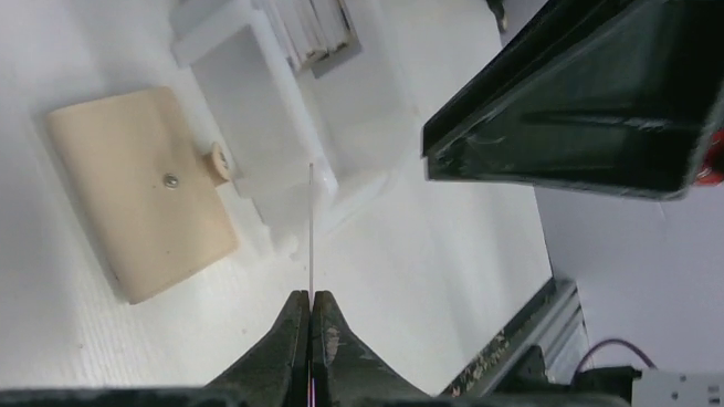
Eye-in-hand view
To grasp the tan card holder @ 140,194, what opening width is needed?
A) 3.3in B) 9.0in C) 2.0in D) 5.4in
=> A
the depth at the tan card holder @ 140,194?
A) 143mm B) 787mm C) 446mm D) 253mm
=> D
